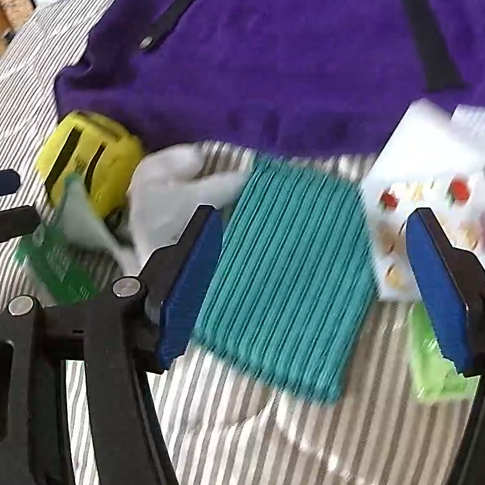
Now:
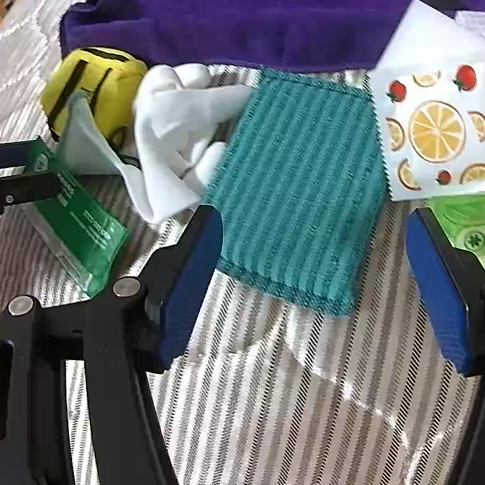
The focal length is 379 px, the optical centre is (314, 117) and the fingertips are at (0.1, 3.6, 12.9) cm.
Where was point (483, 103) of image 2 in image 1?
[475, 215]
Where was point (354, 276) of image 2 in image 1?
[342, 367]
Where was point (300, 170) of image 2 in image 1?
[292, 267]
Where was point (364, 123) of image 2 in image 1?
[355, 221]
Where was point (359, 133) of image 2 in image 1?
[350, 232]
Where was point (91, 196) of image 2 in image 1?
[87, 273]
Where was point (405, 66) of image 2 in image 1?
[400, 175]
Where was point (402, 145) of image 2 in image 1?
[391, 251]
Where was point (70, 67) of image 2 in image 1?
[64, 134]
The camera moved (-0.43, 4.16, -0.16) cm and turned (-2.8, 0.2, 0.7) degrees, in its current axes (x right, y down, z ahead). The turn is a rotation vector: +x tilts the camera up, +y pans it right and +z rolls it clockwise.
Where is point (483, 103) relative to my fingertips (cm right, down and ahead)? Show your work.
Same point in image 1: (475, 215)
Lens distortion: too large to triangulate
Estimated depth ≈ 15.9 cm
Right of the camera ≈ 7.6 cm
Down from the camera ≈ -0.6 cm
Offset = (right, down, depth) - fingertips = (7.6, -0.6, 15.9) - (0.1, 3.6, 12.9) = (7.5, -4.2, 3.0) cm
Between the fingers? no
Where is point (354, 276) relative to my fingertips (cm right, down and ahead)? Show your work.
Same point in image 1: (342, 367)
Lens distortion: too large to triangulate
Estimated depth ≈ 15.9 cm
Right of the camera ≈ 1.8 cm
Down from the camera ≈ 7.1 cm
Offset = (right, down, depth) - fingertips = (1.8, 7.1, 15.9) - (0.1, 3.6, 12.9) = (1.7, 3.5, 3.0) cm
Between the fingers? no
